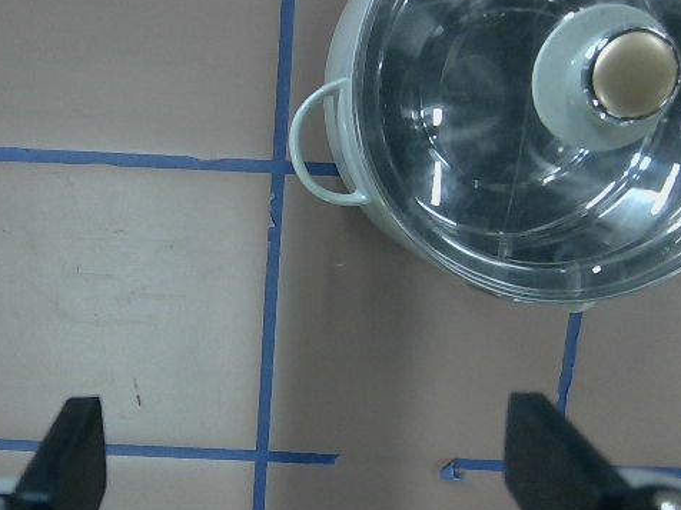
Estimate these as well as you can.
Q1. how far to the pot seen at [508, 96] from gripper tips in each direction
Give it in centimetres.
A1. 15.0 cm right, 8.0 cm up, 31.3 cm forward.

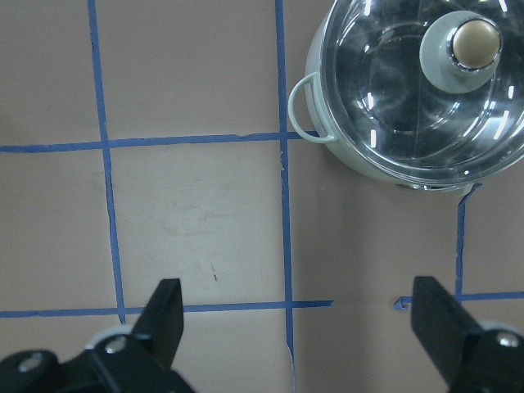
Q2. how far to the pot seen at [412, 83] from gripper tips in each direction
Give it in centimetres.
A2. 15.1 cm right, 10.7 cm up, 32.8 cm forward.

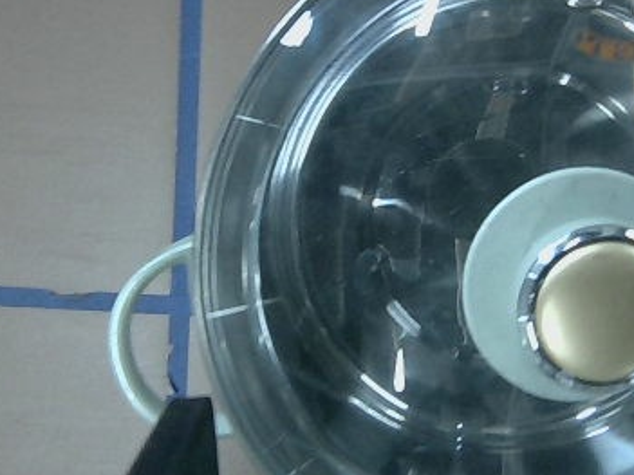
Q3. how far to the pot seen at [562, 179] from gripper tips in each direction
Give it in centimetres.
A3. 3.1 cm right, 3.1 cm up, 9.0 cm forward.

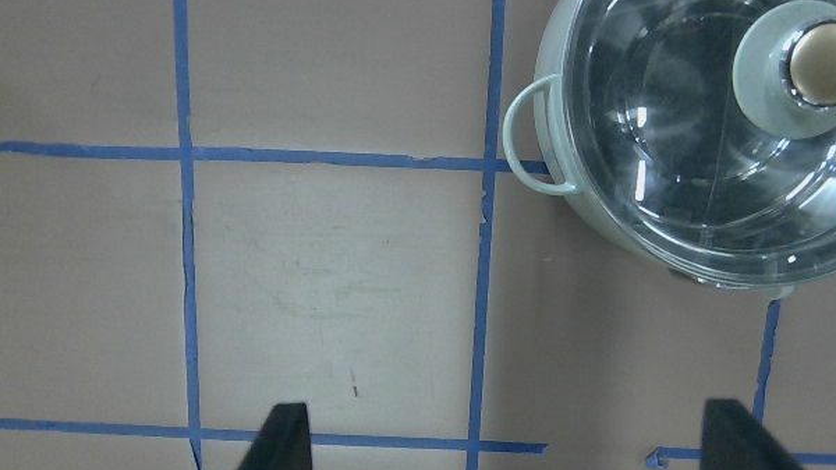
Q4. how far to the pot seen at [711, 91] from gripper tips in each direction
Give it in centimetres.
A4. 15.9 cm right, 9.3 cm up, 32.8 cm forward.

